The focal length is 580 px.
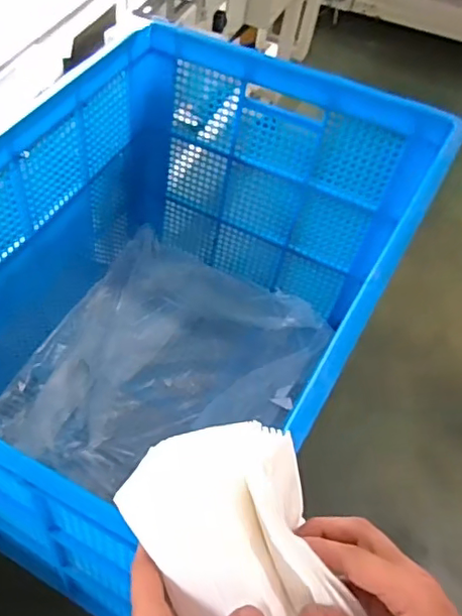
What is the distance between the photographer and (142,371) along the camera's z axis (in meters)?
1.183

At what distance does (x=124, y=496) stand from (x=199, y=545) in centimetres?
5.4

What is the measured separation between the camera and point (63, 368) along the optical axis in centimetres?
116.3

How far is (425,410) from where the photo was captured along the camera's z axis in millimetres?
1939

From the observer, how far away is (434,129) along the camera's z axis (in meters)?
1.010

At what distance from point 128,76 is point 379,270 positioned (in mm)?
653

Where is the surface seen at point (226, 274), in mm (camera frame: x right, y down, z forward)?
(-19, -74, 1423)

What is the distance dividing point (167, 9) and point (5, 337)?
3.335ft

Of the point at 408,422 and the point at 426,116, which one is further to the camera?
the point at 408,422

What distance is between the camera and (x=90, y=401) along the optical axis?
44.35 inches

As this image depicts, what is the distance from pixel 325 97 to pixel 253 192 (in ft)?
0.831

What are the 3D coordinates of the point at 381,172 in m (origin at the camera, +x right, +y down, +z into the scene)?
(0.255, -0.230, 1.107)

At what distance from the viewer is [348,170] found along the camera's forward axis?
3.700 ft

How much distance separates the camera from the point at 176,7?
1.638m

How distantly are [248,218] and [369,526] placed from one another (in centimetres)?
101.0

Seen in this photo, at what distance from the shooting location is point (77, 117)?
0.988 metres

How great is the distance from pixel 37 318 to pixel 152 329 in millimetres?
243

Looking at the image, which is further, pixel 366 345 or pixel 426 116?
pixel 366 345

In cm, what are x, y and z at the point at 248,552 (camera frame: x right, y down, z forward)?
(0.9, 14.0, 32.1)

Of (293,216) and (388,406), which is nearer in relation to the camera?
(293,216)

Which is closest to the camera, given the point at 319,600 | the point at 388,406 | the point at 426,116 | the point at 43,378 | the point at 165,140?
the point at 319,600

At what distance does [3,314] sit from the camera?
3.373ft

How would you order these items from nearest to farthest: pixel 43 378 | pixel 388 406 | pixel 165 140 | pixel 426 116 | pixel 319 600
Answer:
pixel 319 600 → pixel 426 116 → pixel 43 378 → pixel 165 140 → pixel 388 406
